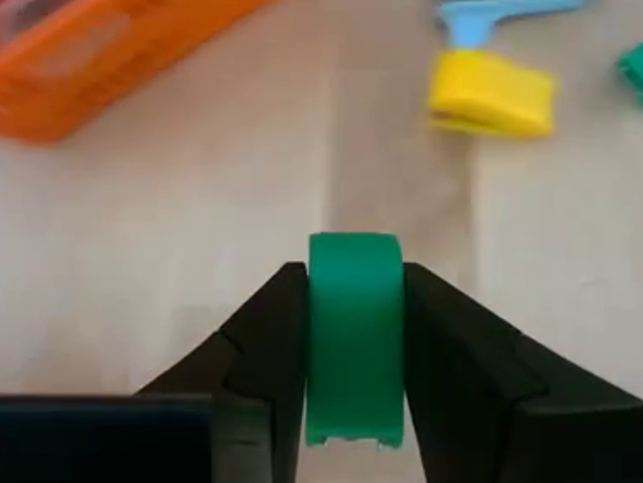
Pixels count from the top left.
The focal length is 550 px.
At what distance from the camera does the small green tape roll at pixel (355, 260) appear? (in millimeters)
About 96 millimeters.
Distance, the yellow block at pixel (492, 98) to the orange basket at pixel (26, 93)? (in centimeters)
Around 14.3 centimeters.
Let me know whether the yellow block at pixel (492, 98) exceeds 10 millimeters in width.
Yes.
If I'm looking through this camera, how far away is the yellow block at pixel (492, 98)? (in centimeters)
That's 16.3 centimeters.
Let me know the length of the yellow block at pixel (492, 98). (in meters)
close to 0.037 meters
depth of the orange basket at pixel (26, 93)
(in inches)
Estimated at 6.8 inches.
